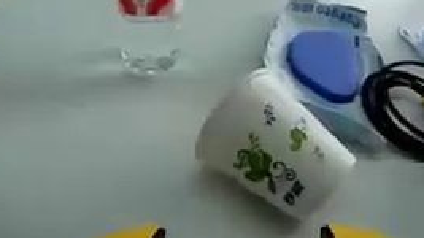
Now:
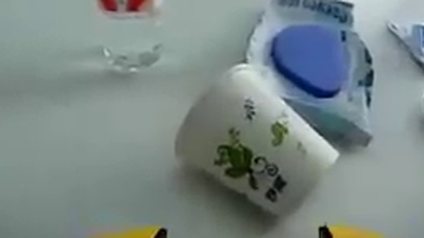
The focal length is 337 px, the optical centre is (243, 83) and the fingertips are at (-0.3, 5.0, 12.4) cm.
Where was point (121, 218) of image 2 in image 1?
[132, 219]
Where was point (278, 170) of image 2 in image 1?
[296, 175]
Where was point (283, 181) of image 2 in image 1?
[301, 186]
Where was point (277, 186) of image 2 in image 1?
[294, 190]
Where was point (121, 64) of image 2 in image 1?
[138, 66]
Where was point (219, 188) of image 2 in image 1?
[240, 191]
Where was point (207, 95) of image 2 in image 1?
[227, 100]
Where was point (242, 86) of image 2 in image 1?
[261, 91]
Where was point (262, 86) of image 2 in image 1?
[282, 91]
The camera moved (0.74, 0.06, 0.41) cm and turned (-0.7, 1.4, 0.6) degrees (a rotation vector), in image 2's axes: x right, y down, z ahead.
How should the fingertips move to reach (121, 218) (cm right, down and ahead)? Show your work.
In image 1: (132, 219)
Lens distortion: too large to triangulate
Estimated depth ≈ 18.3 cm
Right of the camera ≈ -7.4 cm
Down from the camera ≈ 8.2 cm
Offset = (right, down, depth) − fingertips = (-7.4, 8.2, 18.3) − (-0.3, 5.0, 12.4) = (-7.1, 3.2, 5.9) cm
Between the fingers? no
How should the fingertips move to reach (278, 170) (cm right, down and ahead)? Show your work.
In image 1: (296, 175)
Lens distortion: too large to triangulate
Estimated depth ≈ 17.3 cm
Right of the camera ≈ 1.9 cm
Down from the camera ≈ 4.6 cm
Offset = (right, down, depth) − fingertips = (1.9, 4.6, 17.3) − (-0.3, 5.0, 12.4) = (2.2, -0.4, 4.9) cm
Between the fingers? no
